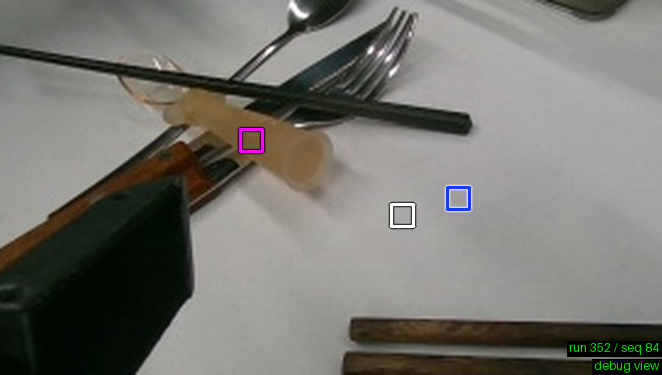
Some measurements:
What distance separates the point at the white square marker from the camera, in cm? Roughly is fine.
17

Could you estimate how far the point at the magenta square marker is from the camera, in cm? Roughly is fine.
18

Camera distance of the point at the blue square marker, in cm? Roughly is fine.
17

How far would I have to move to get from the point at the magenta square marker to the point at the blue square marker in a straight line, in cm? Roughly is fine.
7

